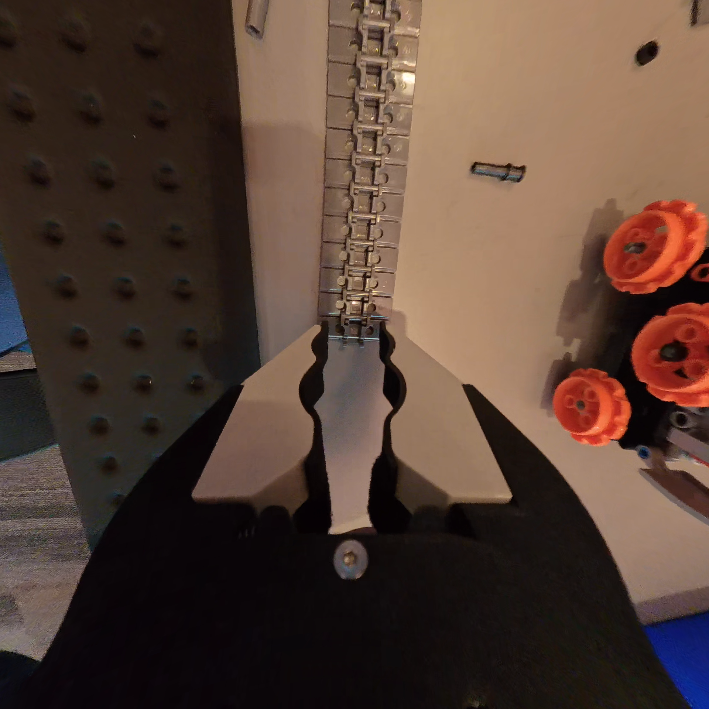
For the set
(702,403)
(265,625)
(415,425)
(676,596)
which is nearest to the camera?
(265,625)

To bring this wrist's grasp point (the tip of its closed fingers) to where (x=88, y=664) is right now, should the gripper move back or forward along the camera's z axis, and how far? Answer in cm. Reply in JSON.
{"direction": "back", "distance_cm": 11.3}

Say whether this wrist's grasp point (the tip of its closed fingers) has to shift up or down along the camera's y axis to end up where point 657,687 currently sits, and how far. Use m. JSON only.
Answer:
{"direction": "down", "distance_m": 0.060}

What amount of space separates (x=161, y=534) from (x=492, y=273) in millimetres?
169

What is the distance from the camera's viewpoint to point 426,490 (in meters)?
0.066

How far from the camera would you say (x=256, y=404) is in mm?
86

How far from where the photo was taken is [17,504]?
1007 millimetres

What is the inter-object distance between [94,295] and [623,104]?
0.258 m

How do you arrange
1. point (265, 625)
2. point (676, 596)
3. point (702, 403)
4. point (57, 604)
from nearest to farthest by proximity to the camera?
point (265, 625)
point (702, 403)
point (676, 596)
point (57, 604)

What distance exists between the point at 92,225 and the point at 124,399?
7.6 centimetres

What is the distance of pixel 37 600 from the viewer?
43.87 inches

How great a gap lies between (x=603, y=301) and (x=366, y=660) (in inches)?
7.92

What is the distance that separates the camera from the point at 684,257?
4.75 inches

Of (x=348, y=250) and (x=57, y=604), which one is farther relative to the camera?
(x=57, y=604)

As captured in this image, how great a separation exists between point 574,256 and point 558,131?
0.061 m

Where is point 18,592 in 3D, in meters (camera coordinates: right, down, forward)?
(-1.241, 0.881, 1.099)

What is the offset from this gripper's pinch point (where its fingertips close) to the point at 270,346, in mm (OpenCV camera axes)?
(-46, 11, 8)

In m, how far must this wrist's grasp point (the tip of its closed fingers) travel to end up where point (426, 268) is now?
0.048

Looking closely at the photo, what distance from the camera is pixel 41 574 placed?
1085mm

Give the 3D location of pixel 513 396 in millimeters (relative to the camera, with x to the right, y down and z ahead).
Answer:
(96, 25, 178)

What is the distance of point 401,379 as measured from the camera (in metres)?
0.097

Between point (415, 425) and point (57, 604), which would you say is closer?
point (415, 425)

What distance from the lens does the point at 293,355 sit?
4.21 inches

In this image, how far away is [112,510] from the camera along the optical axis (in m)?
0.155

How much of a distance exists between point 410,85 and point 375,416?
163 millimetres

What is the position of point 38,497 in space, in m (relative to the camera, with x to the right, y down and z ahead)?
(-1.070, 0.483, 1.007)

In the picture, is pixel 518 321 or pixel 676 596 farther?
pixel 676 596
